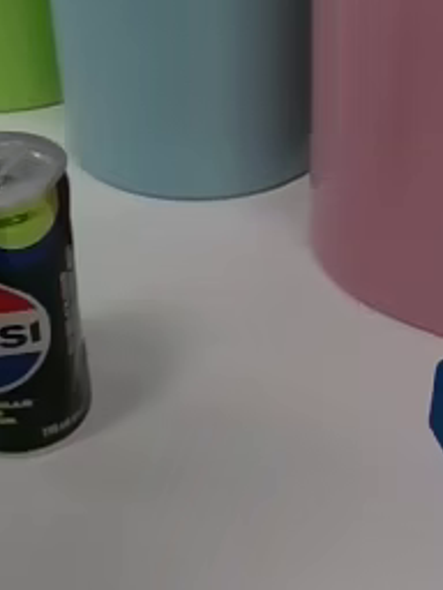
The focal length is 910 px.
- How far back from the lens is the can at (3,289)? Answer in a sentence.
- The depth is 282 mm.
